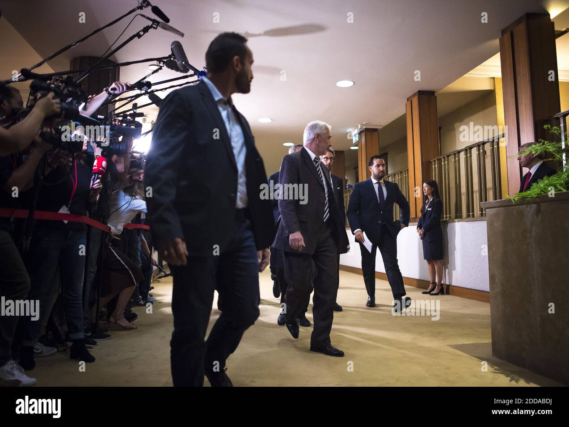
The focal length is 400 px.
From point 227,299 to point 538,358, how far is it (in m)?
1.66

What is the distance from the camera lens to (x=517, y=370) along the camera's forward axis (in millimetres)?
2143

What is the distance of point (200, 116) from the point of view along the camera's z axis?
1.32 m

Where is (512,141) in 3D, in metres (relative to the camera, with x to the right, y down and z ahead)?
(2.59, -0.82, 4.62)

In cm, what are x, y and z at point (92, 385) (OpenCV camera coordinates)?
(-90, 80, 190)

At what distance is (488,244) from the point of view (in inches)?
96.7

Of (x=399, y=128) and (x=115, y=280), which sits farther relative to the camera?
(x=399, y=128)

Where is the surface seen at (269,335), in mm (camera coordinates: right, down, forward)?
(-115, 918, 3054)

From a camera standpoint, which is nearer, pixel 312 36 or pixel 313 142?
pixel 313 142

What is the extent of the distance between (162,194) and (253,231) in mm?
411

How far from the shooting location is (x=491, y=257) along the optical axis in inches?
96.2

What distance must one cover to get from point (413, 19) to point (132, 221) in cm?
371

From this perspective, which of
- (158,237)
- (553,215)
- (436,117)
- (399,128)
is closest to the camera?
(158,237)

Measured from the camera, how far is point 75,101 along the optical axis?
194cm

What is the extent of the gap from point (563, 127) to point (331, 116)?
480 centimetres

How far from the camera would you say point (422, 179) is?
6.74 metres

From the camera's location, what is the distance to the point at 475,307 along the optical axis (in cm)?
435

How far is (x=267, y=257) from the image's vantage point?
1.71 m

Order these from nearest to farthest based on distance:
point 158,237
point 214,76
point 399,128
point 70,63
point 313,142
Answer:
point 158,237
point 214,76
point 313,142
point 70,63
point 399,128

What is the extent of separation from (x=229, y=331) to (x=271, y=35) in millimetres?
4136

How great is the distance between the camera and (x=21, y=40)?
5209 mm

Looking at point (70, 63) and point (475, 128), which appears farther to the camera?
point (475, 128)

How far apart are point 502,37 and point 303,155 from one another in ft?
12.2
